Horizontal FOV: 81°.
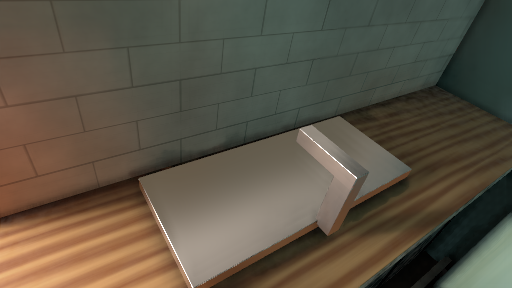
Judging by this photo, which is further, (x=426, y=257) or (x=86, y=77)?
(x=426, y=257)

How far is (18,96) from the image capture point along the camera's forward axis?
54.1 cm

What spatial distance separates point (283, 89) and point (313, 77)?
12.5cm

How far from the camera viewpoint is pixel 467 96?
1.519m

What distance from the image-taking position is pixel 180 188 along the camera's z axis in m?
0.745

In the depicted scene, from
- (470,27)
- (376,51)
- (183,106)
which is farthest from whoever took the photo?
(470,27)

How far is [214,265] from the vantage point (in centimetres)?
60.3

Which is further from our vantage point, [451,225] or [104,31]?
[451,225]

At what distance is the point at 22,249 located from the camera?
2.019 feet

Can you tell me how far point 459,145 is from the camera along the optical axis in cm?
118.6

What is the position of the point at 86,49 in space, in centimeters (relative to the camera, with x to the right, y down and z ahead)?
(-31.7, -17.7, 55.8)

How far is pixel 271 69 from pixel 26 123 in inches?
23.23

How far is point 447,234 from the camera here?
5.881ft

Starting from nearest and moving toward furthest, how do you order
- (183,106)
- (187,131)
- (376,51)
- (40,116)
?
(40,116), (183,106), (187,131), (376,51)

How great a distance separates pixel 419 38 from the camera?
123.2cm

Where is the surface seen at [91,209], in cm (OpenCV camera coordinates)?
(-39.2, 15.6, 71.3)

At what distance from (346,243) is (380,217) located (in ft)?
0.501

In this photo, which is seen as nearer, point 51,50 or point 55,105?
point 51,50

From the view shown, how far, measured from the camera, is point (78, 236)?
0.655 metres

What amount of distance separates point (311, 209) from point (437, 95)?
1.181 metres

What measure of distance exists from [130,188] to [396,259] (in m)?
0.704

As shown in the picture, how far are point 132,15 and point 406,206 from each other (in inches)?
33.80

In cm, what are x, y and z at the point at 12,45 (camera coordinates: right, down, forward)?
(-40.1, -16.2, 49.3)
